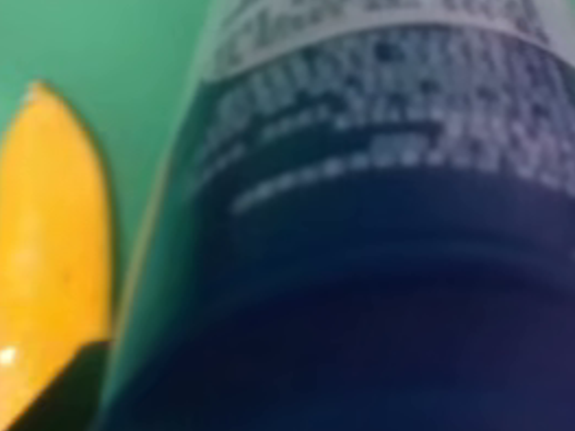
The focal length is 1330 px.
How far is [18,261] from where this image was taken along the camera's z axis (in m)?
0.351

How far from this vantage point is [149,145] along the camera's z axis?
1.252 feet

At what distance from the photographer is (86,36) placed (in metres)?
0.376

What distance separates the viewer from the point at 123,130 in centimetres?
37.9
